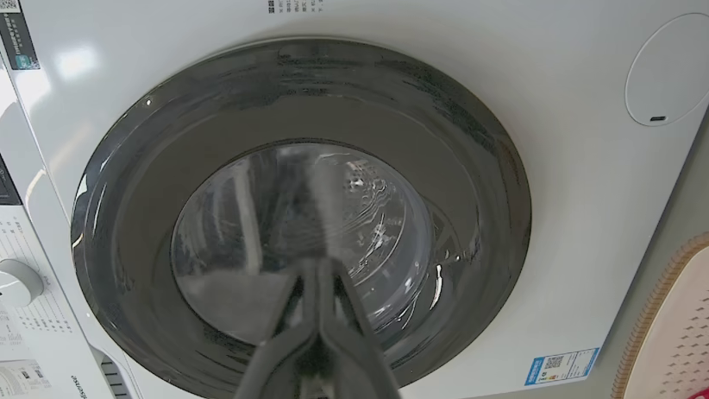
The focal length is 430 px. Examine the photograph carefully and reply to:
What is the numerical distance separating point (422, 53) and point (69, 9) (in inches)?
13.76

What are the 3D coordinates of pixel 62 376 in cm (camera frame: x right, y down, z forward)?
(-42.5, 25.6, 56.8)

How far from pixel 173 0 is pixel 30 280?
0.380 meters

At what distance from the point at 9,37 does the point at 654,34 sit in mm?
672

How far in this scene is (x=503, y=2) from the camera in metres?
0.470

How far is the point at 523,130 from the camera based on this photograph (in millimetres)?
528

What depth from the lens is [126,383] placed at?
1.940ft

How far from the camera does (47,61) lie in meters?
0.410

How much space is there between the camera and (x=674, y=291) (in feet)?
1.434

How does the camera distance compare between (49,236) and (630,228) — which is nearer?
(49,236)

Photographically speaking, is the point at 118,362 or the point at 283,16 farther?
the point at 118,362

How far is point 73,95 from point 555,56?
0.514m

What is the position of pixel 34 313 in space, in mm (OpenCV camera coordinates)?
(-424, 150, 520)

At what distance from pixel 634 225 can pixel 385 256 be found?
334 millimetres

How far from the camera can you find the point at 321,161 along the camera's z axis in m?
0.502

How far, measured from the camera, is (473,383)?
2.254ft

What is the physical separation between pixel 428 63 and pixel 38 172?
44.3cm

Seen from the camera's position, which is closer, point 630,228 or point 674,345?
point 674,345

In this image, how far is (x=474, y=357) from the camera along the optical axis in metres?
0.667

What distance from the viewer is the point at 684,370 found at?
1.601 feet

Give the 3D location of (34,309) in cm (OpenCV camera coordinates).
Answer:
(-42.1, 14.4, 51.7)
